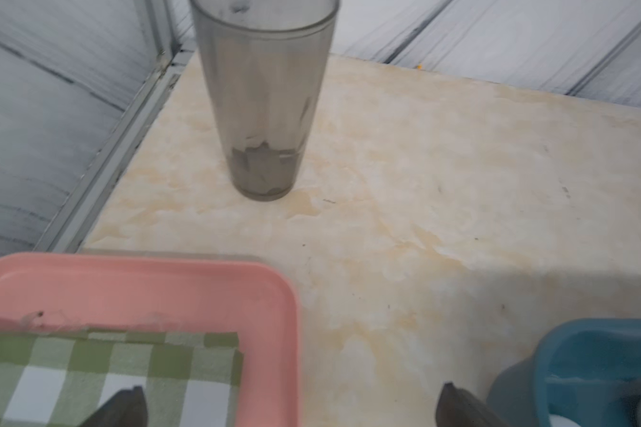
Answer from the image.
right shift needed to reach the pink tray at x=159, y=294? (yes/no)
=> No
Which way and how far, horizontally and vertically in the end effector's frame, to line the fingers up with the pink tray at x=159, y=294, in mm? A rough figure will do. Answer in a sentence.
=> Move the gripper 82 millimetres to the left and 56 millimetres down.
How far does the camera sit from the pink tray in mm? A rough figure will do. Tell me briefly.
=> Roughly 217 millimetres.
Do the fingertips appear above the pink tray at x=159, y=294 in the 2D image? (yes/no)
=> No.
